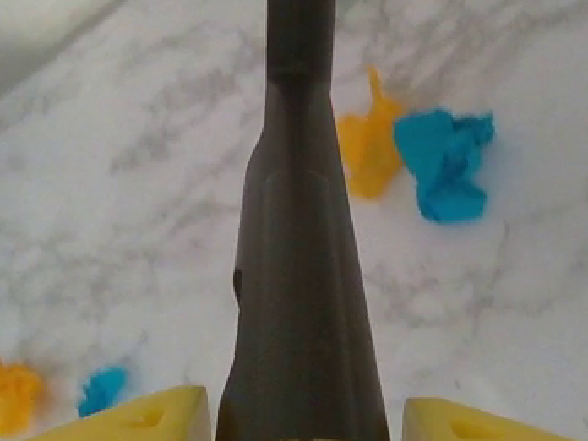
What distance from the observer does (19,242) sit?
1.677ft

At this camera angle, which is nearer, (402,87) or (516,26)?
(516,26)

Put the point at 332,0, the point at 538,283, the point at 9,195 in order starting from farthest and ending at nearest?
the point at 9,195 > the point at 538,283 > the point at 332,0

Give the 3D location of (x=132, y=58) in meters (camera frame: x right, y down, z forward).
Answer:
(-0.129, -0.130, 0.526)

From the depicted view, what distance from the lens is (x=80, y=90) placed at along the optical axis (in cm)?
54.9

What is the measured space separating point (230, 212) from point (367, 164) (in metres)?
0.101

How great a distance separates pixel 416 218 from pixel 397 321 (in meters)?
0.053

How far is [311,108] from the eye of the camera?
5.66 inches

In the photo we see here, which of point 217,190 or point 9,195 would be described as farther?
point 9,195

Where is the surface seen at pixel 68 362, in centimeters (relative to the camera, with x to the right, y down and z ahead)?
(-14.3, 8.9, 43.1)

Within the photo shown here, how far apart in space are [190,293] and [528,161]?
205 millimetres

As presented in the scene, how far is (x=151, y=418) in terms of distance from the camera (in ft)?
0.274

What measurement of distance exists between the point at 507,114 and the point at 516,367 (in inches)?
4.92

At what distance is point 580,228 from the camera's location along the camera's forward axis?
290 millimetres

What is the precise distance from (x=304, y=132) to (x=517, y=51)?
0.246 meters

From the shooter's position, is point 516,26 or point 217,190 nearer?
point 516,26

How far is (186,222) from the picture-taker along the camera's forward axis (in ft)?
1.385

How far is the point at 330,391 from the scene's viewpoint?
3.29 inches

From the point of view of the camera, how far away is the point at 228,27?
0.476m

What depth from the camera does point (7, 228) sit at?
52.7 centimetres

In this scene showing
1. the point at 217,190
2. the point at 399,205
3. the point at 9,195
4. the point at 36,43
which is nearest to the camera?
the point at 399,205

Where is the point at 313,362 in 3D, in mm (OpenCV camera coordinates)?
(3, 18, 87)

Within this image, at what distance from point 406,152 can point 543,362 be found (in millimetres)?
111
